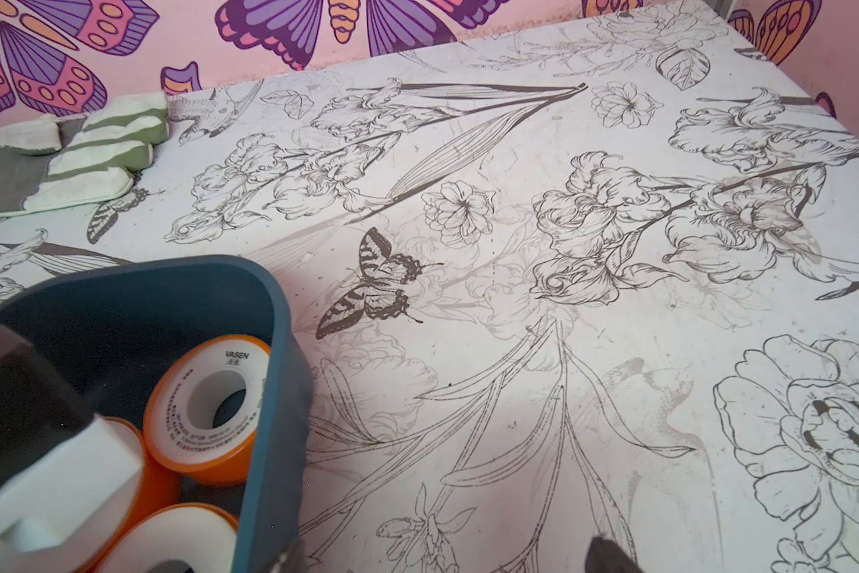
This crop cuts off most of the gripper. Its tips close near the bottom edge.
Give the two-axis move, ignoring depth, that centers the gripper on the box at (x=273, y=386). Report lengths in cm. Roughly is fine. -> Centering the claw on the box at (x=273, y=386) means moving it 7 cm left and 0 cm up.
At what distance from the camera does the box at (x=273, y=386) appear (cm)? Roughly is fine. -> Looking through the camera, the box at (x=273, y=386) is about 16 cm away.
